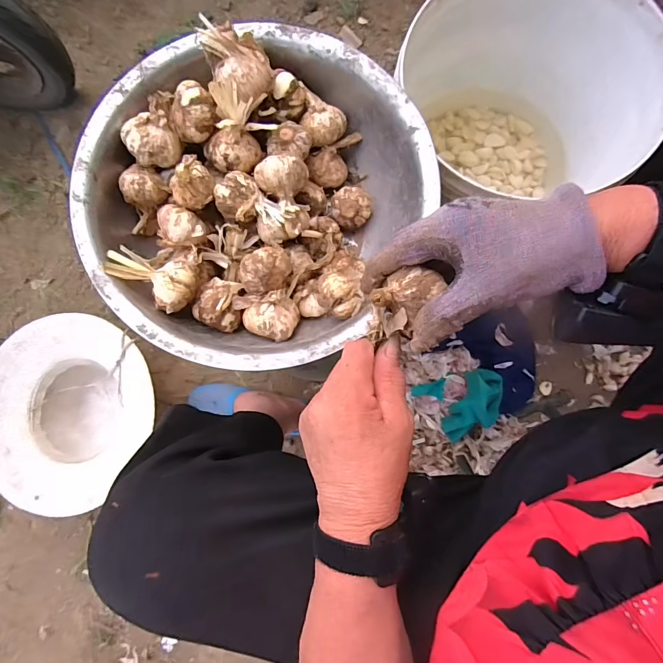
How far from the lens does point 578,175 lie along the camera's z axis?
1.911 ft

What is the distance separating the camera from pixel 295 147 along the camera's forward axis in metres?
0.40

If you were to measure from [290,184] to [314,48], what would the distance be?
0.14m

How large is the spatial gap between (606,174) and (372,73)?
1.219ft

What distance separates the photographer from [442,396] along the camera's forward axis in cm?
69.6

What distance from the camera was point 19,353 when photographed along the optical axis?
26.87 inches

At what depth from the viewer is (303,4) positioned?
0.84 m

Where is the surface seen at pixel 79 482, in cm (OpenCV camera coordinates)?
(-43.2, 25.9, 66.6)

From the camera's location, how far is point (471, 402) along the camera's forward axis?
658 millimetres

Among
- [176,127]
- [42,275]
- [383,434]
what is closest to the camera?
[383,434]

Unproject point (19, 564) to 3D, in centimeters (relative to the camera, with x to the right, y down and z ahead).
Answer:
(-60.8, 45.4, 75.9)

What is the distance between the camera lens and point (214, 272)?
1.381 feet

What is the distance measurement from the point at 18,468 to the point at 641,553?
856mm

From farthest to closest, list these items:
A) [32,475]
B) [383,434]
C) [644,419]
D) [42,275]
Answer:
[42,275] > [32,475] > [644,419] > [383,434]

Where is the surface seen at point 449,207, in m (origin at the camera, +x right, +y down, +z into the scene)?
(0.077, -0.080, 0.251)

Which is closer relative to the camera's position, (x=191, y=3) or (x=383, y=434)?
(x=383, y=434)

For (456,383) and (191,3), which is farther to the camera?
(191,3)

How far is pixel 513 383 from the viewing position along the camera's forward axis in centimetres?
67.2

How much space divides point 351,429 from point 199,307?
0.22 meters

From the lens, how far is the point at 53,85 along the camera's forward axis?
29.26 inches

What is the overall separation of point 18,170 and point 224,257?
748 mm

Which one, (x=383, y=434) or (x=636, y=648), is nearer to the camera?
(x=636, y=648)

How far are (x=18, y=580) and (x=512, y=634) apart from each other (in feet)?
3.13
